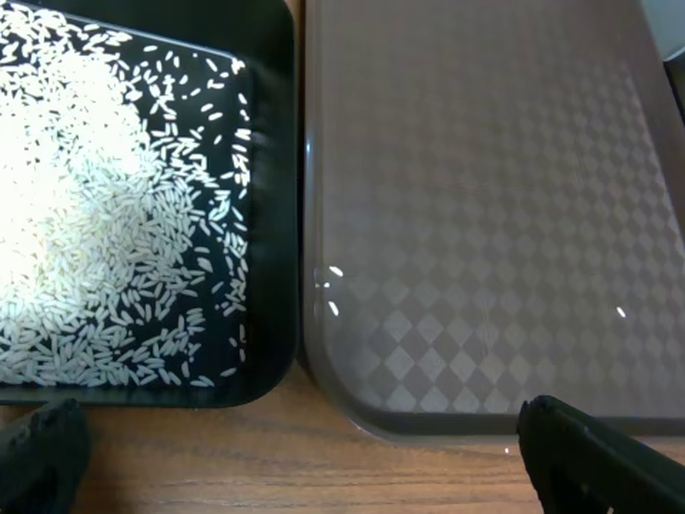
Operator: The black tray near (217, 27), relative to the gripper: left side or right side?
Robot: left
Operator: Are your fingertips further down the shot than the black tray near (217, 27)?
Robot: yes
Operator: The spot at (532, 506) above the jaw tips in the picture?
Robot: no
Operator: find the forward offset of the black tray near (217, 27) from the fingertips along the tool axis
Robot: approximately 18.8 centimetres
